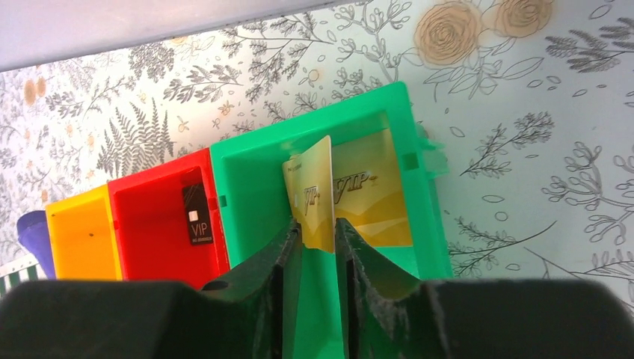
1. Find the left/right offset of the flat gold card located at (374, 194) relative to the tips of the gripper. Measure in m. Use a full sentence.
Lining my fingers up with the flat gold card located at (374, 194) takes a sideways move of 0.034m to the right.
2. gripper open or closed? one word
Open
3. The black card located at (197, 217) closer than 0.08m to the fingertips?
no
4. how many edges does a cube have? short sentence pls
A cube has 12 edges.
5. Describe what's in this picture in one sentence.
A black two-finger gripper is over a green bin holding gold cards, next to red and yellow bins on a pale surface with a floral print.
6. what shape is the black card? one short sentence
The black card is rectangular.
